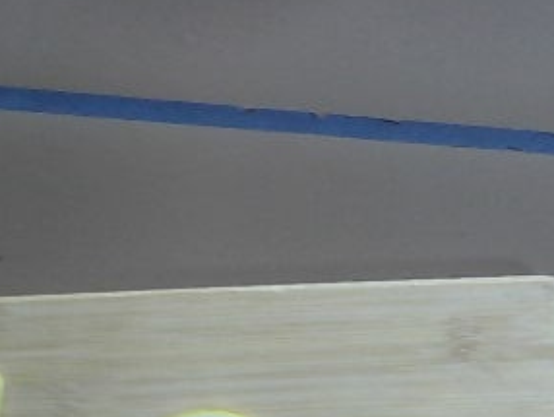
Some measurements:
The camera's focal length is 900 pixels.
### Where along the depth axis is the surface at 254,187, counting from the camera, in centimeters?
38.9 centimeters

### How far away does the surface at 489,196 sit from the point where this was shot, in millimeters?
405 millimeters

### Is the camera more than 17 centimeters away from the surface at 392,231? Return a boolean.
True

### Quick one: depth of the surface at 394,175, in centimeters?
39.9 centimeters

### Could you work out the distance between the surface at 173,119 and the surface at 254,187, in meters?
0.045 meters

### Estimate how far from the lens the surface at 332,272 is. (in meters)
0.390 meters

